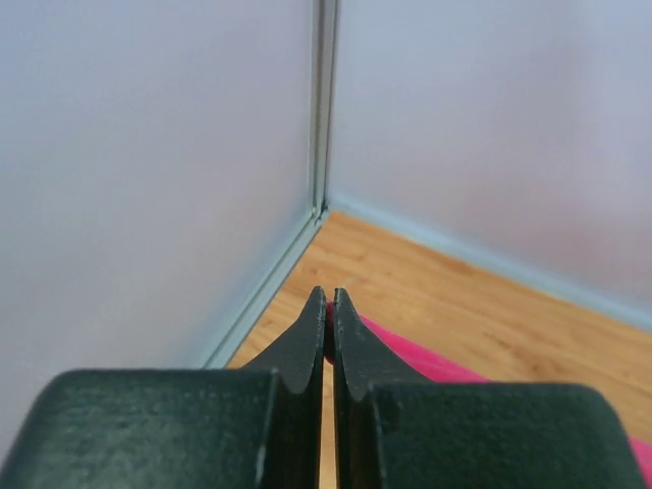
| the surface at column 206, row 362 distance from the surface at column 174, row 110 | 0.399 metres |
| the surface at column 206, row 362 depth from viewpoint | 0.621 metres |
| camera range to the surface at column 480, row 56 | 0.506 metres |
